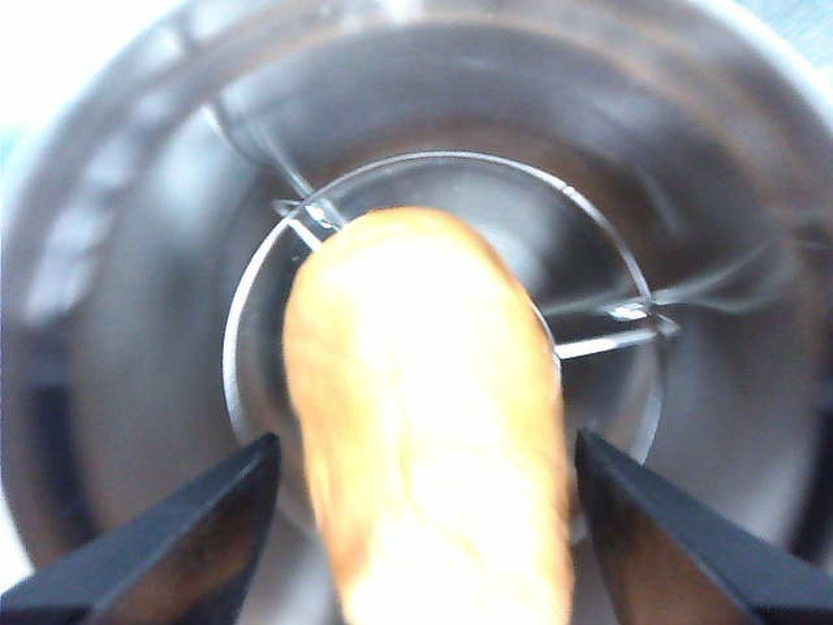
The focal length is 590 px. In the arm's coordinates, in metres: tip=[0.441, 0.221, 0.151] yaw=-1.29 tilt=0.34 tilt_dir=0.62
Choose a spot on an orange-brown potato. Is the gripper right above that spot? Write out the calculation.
Orange-brown potato: pixel (423, 371)
Spot straight below the gripper: (431, 451)
Error right in the picture ≈ 0.000 m
Error up in the picture ≈ 0.020 m
Picture right, in the arm's axes = (cos(yaw), sin(yaw)) = (cos(-1.29), sin(-1.29)) = (0.277, -0.961)
Picture up, in the arm's axes = (-sin(yaw), cos(yaw)) = (0.961, 0.277)
Move = error right * picture right + error up * picture up = 0.000 * (0.277, -0.961) + 0.020 * (0.961, 0.277) = (0.019, 0.006) m
Target = tip + move = (0.441, 0.221) + (0.019, 0.006) = (0.460, 0.227) m
Length of the move = sqrt(0.019^2 + 0.006^2) = 0.01992 m
Lined up (within 0.02 m)? 0.01992 < 0.02, so yes
